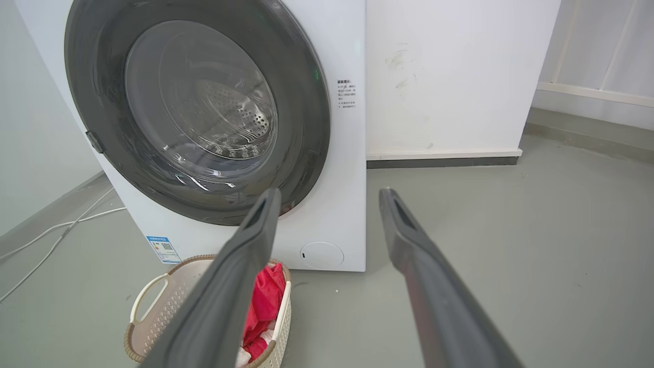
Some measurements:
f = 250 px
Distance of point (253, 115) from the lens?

Point (253, 115) sits about 51.1 centimetres away.

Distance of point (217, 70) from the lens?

Point (217, 70) sits about 45.9 centimetres away.

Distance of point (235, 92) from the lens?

Point (235, 92) sits about 48.7 centimetres away.

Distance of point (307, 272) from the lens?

Point (307, 272) sits about 72.2 centimetres away.

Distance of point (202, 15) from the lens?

Point (202, 15) sits about 36.2 centimetres away.

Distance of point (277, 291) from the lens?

Point (277, 291) sits about 54.7 centimetres away.

